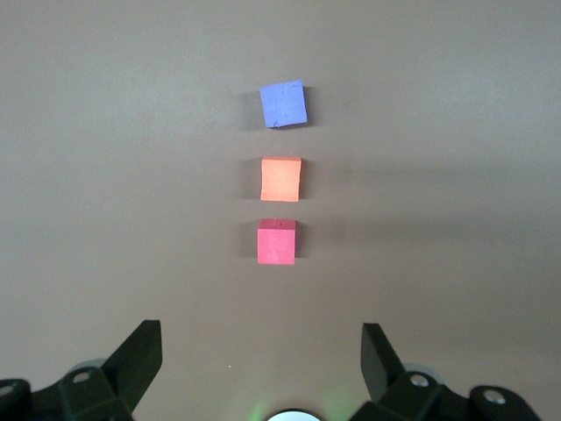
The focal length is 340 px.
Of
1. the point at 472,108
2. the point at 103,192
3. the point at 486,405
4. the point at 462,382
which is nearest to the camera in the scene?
the point at 486,405

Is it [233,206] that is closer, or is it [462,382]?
[233,206]

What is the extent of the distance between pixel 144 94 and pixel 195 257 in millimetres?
291

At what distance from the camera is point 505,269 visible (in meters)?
0.603

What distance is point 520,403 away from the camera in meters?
0.094

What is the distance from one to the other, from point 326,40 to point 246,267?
400 millimetres

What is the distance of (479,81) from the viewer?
0.530 metres

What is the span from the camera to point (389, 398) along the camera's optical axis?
9.9 centimetres

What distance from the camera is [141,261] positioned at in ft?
2.050

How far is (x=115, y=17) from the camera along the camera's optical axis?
52.6 cm

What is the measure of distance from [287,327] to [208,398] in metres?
0.235

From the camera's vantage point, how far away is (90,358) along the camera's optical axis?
2.228ft

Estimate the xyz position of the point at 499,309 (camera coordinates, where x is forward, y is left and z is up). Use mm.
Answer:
(622, -399, -175)

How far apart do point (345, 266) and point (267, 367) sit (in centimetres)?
26.0

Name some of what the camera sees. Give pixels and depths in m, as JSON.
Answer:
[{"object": "small matte orange foam-like cube", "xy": [280, 179], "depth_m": 0.520}, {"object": "red-pink", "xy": [276, 242], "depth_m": 0.545}]

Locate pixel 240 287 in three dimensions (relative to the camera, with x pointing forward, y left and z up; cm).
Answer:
(63.0, 7.9, -13.5)

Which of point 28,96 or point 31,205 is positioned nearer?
point 28,96

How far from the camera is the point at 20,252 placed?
0.628m
